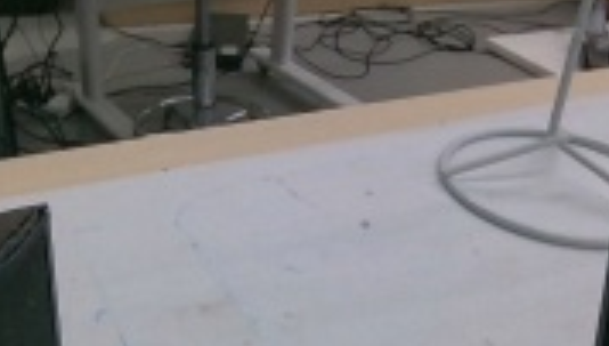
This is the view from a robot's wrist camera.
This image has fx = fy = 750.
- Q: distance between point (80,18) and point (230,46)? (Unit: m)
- approx. 0.49 metres
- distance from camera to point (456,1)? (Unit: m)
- approx. 3.15 metres
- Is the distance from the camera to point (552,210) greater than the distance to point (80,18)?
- no
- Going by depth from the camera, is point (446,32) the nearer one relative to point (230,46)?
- no
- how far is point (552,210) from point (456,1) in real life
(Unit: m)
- approx. 2.83 metres
